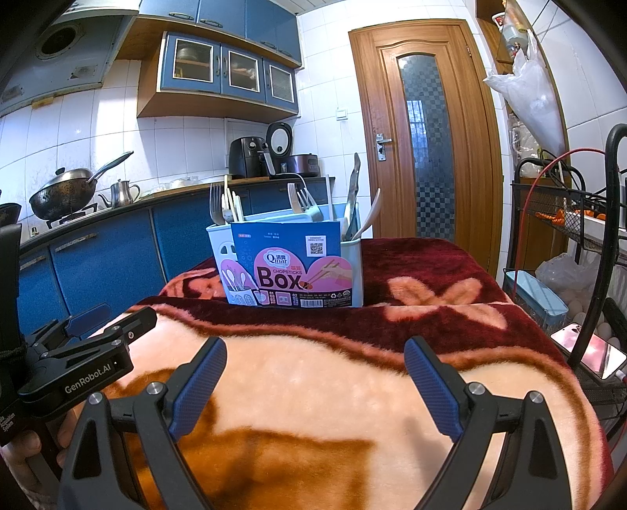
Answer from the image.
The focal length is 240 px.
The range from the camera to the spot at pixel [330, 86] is 4 ft.
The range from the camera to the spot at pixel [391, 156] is 4 ft.
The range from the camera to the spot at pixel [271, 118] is 5 ft.
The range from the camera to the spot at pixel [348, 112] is 4 ft.
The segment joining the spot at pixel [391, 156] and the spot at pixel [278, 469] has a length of 5 ft.
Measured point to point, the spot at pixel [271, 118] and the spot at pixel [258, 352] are 6 ft apart.
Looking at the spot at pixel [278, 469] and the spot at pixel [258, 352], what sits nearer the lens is the spot at pixel [278, 469].
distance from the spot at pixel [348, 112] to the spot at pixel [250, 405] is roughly 6 ft
